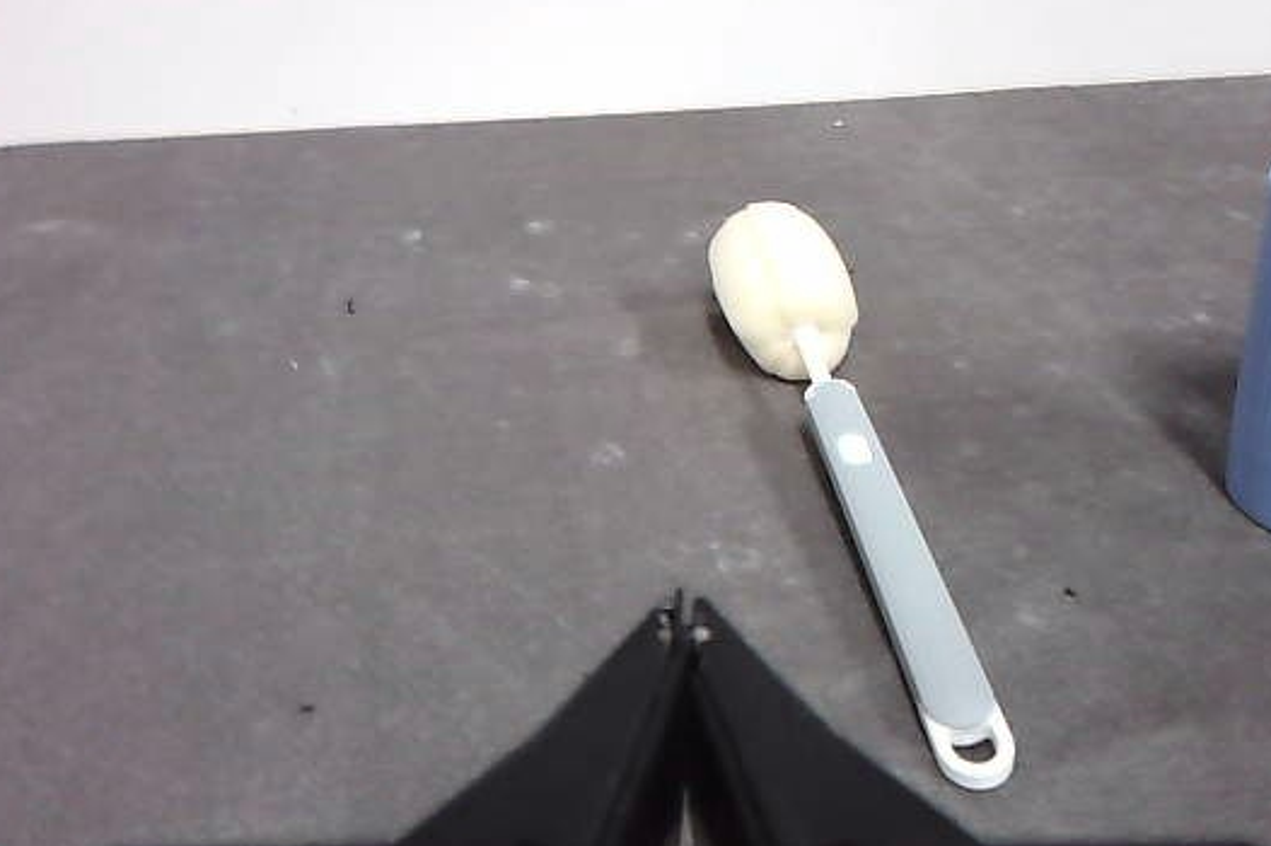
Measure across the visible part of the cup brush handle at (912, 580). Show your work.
Physical size ≈ 1.9 cm
Opposite edges: (876, 596), (938, 570)
Apparent size = √((938 − 876)² + (596 − 570)²) = 67 px
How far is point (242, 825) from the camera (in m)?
0.26
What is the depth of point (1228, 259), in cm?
54.8
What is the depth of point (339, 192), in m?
0.62
